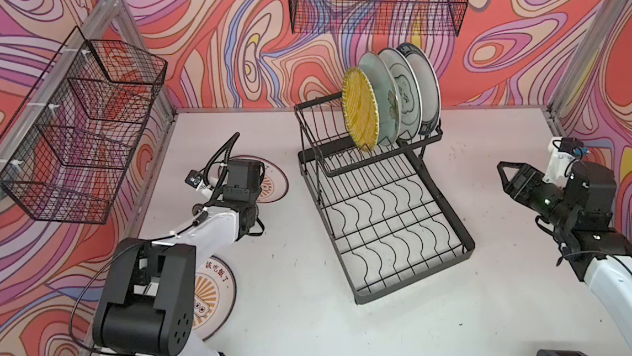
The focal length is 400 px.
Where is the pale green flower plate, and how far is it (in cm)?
(378, 74), 82.5 cm
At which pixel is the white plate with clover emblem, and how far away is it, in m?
(410, 118), 0.848 m
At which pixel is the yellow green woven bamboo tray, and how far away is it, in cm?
(359, 105), 86.7 cm
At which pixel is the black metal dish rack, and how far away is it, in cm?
(402, 224), 96.5 cm
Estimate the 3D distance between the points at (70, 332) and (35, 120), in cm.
42.2
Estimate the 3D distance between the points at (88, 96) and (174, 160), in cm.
36.7
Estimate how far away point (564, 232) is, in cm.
62.7
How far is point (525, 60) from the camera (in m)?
1.14
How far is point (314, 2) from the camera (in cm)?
101.5
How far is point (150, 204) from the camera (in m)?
1.03
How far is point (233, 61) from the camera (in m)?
1.14
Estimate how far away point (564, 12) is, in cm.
103.1
